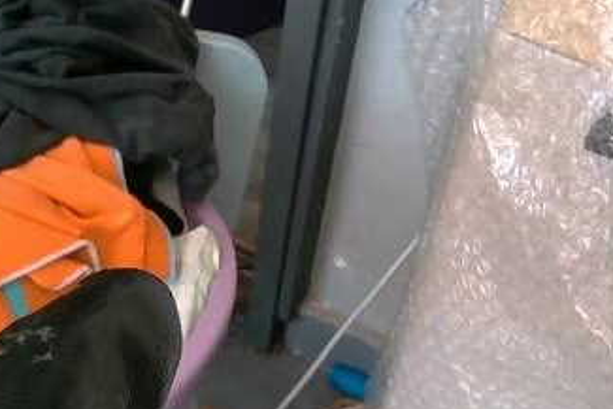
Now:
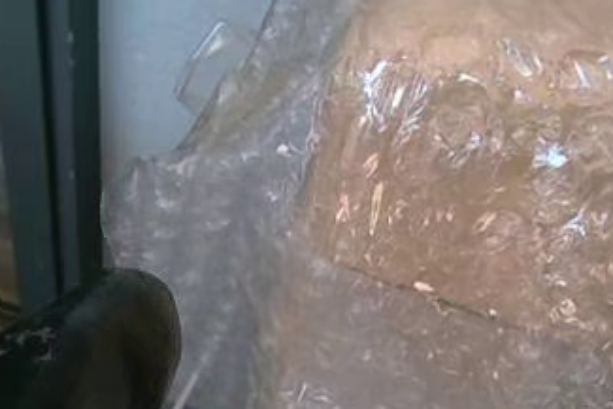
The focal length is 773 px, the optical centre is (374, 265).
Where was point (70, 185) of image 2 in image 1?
[316, 139]
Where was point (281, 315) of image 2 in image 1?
[480, 66]
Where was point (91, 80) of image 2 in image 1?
[348, 59]
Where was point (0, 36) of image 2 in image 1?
[291, 17]
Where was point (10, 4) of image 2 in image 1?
out of view
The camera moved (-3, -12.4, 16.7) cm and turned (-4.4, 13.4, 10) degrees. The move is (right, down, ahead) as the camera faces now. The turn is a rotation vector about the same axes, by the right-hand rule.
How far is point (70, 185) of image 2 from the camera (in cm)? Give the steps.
In image 1: (316, 139)
Lens distortion: small
Corrected for the turn = (316, 139) rotated by (4.4, -13.4, -10) degrees = (97, 99)
Shift in y = 99 - 185 = -86 px
Pixels from centre = 99 - 265 = -166 px
Depth = (focal length × move down - pixels from centre × move ahead) / shift = (773 × (-12.4) - (-166) × 16.7) / (-86) = (-9585.2 - (-2772.2)) / (-86) = -6813 / (-86) = 79.2 cm
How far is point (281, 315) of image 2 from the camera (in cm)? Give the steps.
In image 1: (480, 66)
Lens distortion: small
Corrected for the turn = (480, 66) rotated by (4.4, -13.4, -10) degrees = (257, 1)
Shift in y = 1 - 315 = -314 px
Pixels from centre = 1 - 265 = -264 px
Depth = (focal length × move down - pixels from centre × move ahead) / shift = (773 × (-12.4) - (-264) × 16.7) / (-314) = (-9585.2 - (-4408.8)) / (-314) = -5176.4 / (-314) = 16.5 cm
